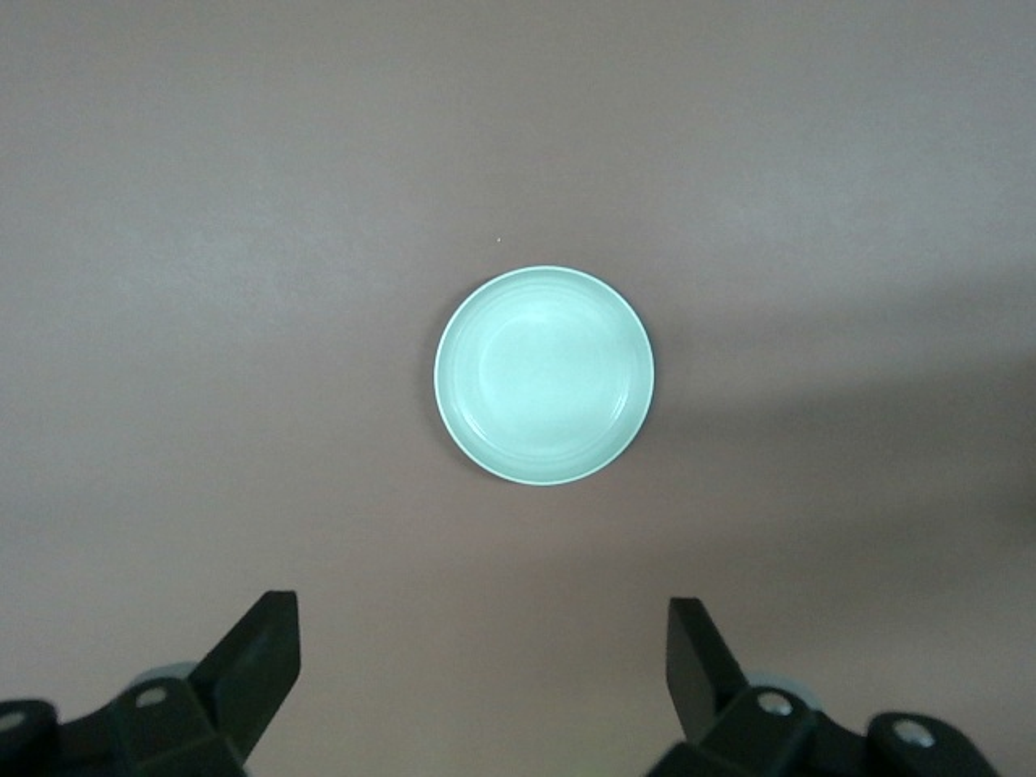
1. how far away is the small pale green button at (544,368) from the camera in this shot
Close to 0.533 m.
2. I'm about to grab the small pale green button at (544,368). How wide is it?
I'd estimate 0.183 m.
